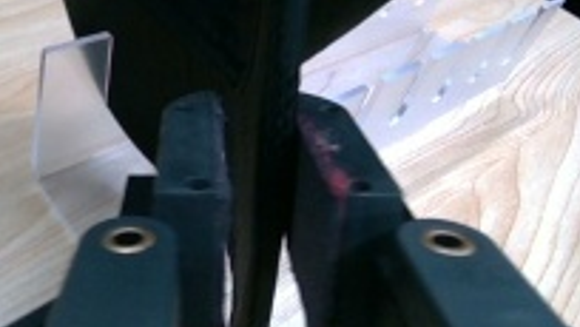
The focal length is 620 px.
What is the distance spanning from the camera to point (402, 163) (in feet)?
1.076

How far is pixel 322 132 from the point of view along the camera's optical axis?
9.4 centimetres

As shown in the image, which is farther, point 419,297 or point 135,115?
point 135,115

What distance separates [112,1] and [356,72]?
204 millimetres

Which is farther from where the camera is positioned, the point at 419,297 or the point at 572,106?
the point at 572,106

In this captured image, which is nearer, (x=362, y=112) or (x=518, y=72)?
(x=362, y=112)

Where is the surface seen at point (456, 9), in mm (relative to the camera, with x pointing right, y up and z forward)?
(123, 116, 481)

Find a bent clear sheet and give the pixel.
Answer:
[72,112]

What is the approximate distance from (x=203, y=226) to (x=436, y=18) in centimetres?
41.4

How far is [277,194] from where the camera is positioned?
0.310ft

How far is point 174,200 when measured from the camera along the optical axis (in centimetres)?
7.7

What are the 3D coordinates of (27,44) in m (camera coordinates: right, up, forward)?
(-0.133, 0.060, 0.294)

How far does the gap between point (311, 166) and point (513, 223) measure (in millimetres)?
263

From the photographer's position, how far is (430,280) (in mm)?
68

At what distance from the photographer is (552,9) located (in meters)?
0.370

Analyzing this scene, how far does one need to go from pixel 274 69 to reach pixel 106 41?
146 millimetres

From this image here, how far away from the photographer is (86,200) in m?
0.241

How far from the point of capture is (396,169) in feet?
1.064
